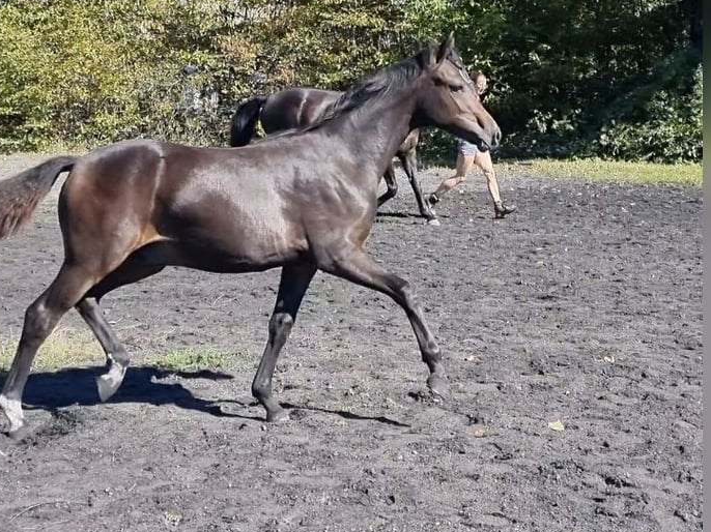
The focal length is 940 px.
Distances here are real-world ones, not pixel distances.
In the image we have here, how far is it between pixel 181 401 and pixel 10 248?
6128 mm

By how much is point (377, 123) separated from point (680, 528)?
2887mm

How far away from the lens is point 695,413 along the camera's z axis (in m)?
5.56

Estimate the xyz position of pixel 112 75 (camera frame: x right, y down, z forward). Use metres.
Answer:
(-5.47, -4.30, 21.24)

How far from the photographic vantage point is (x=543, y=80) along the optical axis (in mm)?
21933

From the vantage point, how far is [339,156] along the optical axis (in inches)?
220

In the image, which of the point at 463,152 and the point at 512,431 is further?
the point at 463,152

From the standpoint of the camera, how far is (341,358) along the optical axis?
271 inches

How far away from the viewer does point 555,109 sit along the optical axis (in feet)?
72.0

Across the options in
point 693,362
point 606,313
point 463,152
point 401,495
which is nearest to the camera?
point 401,495

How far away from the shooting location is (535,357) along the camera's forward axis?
681 centimetres

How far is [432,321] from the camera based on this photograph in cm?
788

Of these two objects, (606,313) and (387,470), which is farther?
(606,313)

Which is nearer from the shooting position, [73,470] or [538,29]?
[73,470]

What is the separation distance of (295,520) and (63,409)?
7.04 ft

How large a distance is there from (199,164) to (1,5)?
17.6 meters

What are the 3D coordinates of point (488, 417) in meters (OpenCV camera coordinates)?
(0.78, 0.89, 5.54)

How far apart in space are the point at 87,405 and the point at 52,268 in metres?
4.52

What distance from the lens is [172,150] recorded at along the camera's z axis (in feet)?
17.4

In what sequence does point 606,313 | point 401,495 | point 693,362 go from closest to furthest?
point 401,495, point 693,362, point 606,313

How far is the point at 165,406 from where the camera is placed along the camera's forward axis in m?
5.81

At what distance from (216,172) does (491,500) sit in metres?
2.35

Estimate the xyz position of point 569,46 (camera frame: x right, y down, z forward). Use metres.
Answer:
(4.94, -5.09, 21.88)
